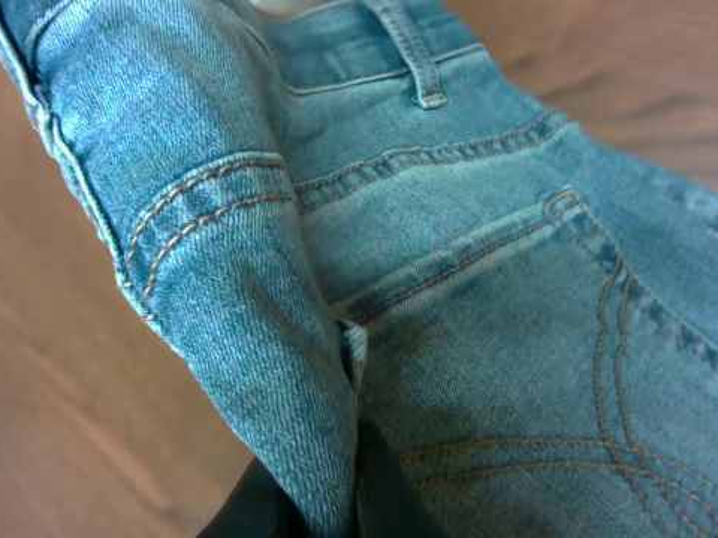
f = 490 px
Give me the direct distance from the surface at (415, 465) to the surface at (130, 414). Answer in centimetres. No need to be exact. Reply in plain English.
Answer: The distance separating the surface at (415, 465) and the surface at (130, 414) is roughly 19 centimetres.
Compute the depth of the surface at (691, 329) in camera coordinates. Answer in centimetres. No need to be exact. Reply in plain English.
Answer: The depth of the surface at (691, 329) is 18 centimetres.
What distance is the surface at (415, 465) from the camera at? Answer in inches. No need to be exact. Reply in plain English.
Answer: The depth of the surface at (415, 465) is 7 inches.
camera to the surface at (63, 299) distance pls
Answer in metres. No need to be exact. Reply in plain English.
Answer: The camera sees the surface at (63, 299) at a depth of 0.33 metres.
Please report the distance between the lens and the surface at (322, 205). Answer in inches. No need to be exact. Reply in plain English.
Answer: The surface at (322, 205) lies at roughly 8 inches from the camera.
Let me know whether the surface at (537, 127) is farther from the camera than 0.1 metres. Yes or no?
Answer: yes
